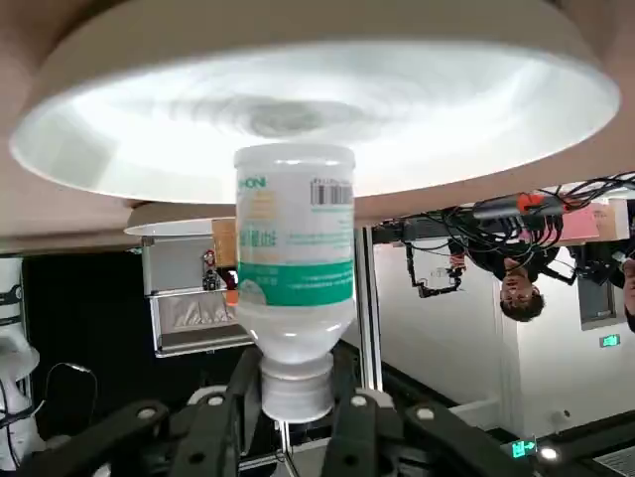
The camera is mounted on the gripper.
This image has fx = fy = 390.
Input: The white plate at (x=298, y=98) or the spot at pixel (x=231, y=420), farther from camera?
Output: The white plate at (x=298, y=98)
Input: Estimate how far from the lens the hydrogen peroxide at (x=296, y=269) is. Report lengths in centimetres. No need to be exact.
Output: Roughly 13 centimetres
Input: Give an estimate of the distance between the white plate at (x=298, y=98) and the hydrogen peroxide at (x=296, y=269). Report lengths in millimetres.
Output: Roughly 57 millimetres
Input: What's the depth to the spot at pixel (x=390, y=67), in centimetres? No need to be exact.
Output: Roughly 11 centimetres
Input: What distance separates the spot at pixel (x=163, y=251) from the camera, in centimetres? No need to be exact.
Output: Roughly 74 centimetres
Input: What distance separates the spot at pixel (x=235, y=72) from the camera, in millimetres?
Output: Roughly 103 millimetres
